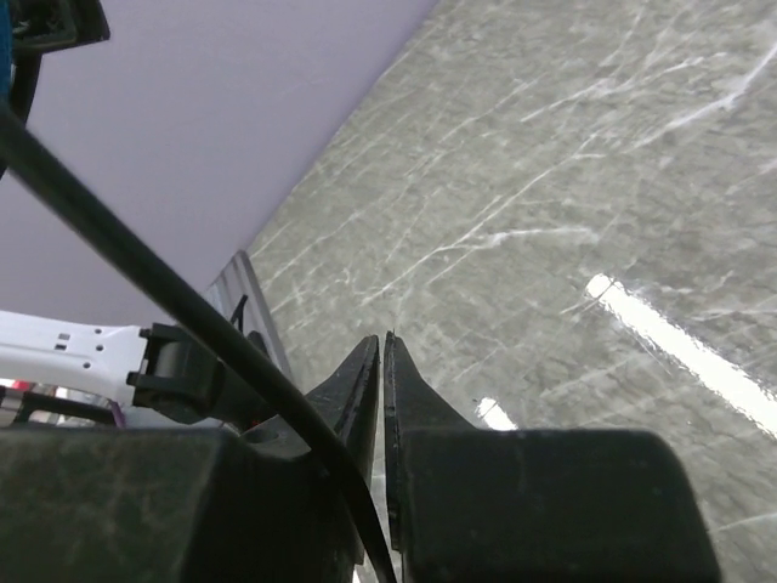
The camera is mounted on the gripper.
sideways alignment to the marble: Right 14 cm
range to the marble: 43 cm
